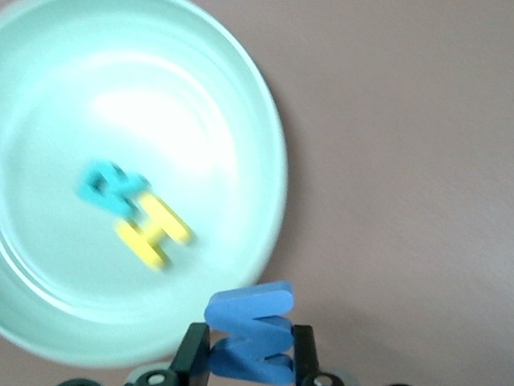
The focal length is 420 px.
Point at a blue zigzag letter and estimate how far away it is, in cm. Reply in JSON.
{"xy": [249, 355], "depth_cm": 14.8}
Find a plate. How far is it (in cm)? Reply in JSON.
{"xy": [116, 72], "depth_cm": 23.9}
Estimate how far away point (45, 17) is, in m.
0.228
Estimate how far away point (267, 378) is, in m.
0.151
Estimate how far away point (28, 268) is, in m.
0.239
